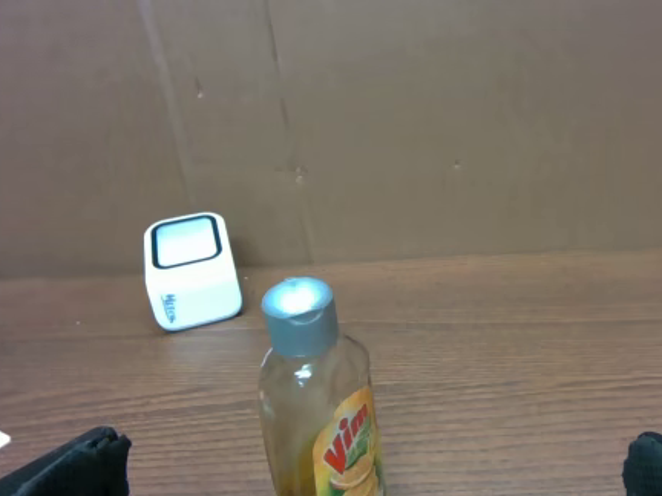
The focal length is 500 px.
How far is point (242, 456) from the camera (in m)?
0.35
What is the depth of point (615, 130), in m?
0.55
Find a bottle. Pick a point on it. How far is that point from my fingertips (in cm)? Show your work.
Where the fingertips would meet: at (388, 455), depth ≈ 9.5 cm
Bottle: at (317, 411), depth ≈ 22.3 cm
Forward = object depth - fingertip depth = 22.3 - 9.5 = 12.8 cm
Right of the fingertips ≈ -3.2 cm
Down from the fingertips ≈ 2.7 cm
Distance = √(forward² + right² + down²) = √(12.8² + (-3.2)² + 2.7²) = 13.5 cm
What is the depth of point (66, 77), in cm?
58.6
